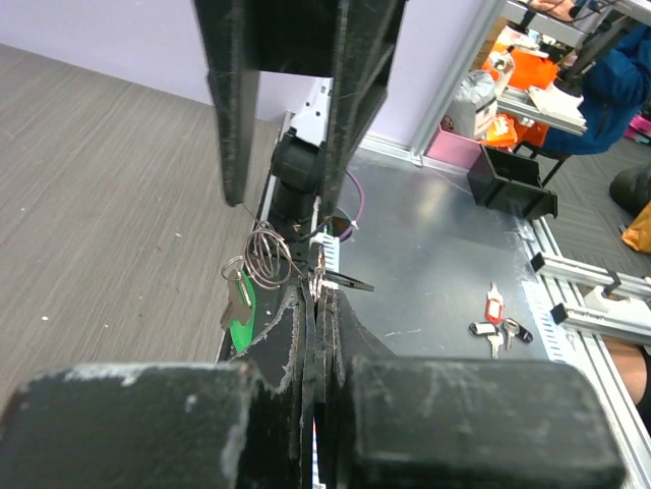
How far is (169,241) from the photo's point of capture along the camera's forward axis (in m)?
0.540

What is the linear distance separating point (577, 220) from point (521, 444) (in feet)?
10.195

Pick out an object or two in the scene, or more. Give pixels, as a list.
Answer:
- metal strip (354, 282)

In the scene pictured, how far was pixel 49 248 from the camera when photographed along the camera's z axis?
0.481 meters

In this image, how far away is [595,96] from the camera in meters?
1.227

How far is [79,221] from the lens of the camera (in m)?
0.519

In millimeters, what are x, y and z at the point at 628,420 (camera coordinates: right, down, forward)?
(425, 244, 557)

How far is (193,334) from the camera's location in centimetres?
46.3

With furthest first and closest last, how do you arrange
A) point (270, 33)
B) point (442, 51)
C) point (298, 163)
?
point (442, 51), point (298, 163), point (270, 33)

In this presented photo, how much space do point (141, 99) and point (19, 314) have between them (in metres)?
0.468

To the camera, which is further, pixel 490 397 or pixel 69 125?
pixel 69 125

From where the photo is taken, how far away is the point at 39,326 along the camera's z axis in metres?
0.418

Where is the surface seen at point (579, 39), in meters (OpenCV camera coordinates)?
(0.494, -0.405, 0.772)

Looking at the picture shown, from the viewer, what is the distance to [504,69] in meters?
1.169

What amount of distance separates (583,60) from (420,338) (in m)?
1.106

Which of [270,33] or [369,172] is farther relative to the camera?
[369,172]

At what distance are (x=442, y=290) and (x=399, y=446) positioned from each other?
624 mm

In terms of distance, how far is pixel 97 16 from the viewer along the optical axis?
0.708 m
